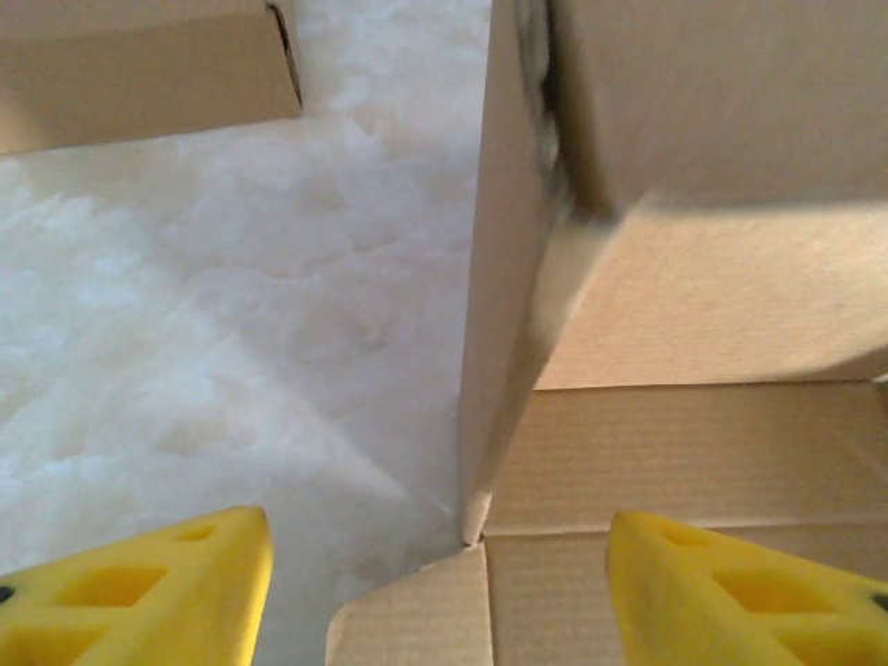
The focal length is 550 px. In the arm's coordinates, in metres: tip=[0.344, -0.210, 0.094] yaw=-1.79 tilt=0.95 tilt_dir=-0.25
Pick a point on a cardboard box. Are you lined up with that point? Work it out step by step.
Cardboard box: at (93, 70)
Going straight down, the gripper lands at: (426, 578)
Error right in the picture ≈ -0.138 m
Error up in the picture ≈ 0.183 m
Picture right, in the arm's axes = (cos(yaw), sin(yaw)) = (cos(-1.79), sin(-1.79)) = (-0.217, -0.976)
Picture up, in the arm's axes = (-sin(yaw), cos(yaw)) = (0.976, -0.217)
Move = error right · picture right + error up · picture up = -0.138 · (-0.217, -0.976) + 0.183 · (0.976, -0.217) = (0.209, 0.095) m
Goal = tip + move = (0.344, -0.210) + (0.209, 0.095) = (0.553, -0.115) m
Distance to move = √(0.209² + 0.095²) = 0.230 m
Lined up (within 0.02 m)? 0.230 ≥ 0.02, so no
